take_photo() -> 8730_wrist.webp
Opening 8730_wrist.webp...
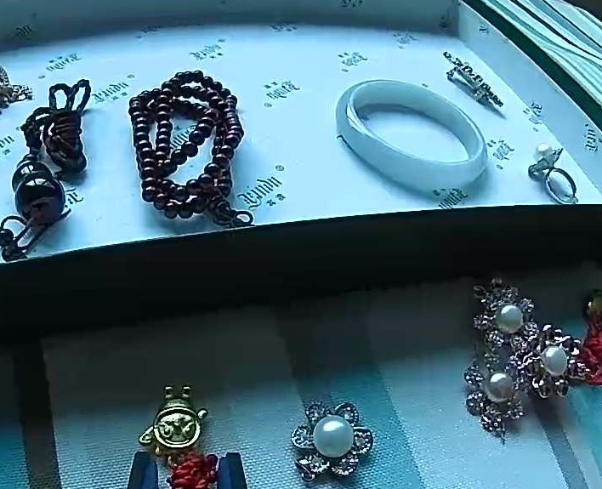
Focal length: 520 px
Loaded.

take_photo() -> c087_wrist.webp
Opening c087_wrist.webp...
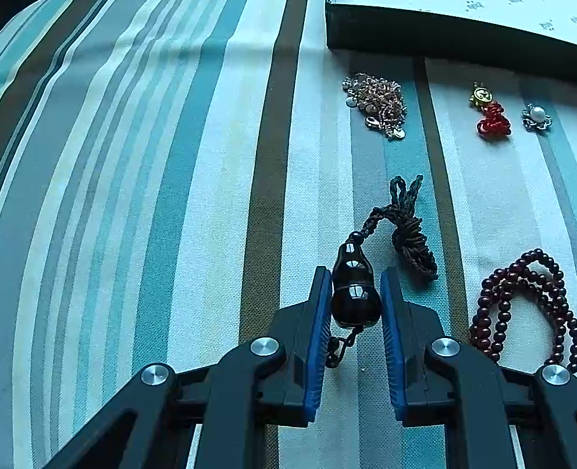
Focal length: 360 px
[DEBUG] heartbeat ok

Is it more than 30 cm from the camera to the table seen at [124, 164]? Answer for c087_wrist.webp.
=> No
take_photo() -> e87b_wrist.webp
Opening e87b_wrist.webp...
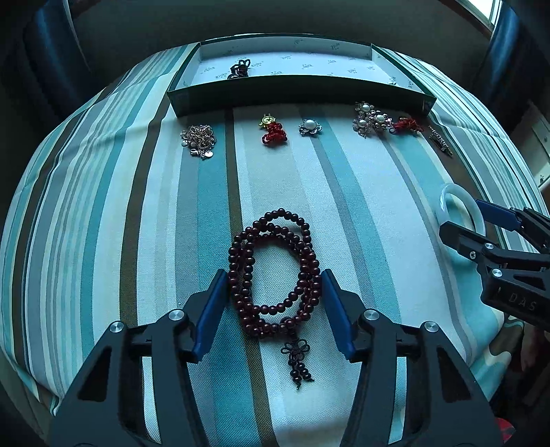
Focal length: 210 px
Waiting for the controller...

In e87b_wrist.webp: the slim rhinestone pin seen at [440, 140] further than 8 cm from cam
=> Yes
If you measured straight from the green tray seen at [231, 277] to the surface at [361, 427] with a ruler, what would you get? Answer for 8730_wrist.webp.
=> 5.4 cm
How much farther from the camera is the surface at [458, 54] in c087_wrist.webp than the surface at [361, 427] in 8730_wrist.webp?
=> 5.6 cm
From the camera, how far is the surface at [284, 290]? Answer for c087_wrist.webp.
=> 15.4 cm
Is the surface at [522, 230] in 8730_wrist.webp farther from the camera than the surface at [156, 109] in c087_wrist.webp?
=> No
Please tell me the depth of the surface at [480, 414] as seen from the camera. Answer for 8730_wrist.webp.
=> 14.6 cm
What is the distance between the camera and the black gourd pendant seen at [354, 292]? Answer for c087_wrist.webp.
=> 11.3 cm
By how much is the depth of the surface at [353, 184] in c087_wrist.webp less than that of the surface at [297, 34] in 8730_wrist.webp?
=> 11.4 cm
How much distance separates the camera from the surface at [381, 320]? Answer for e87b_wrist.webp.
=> 7.0 cm
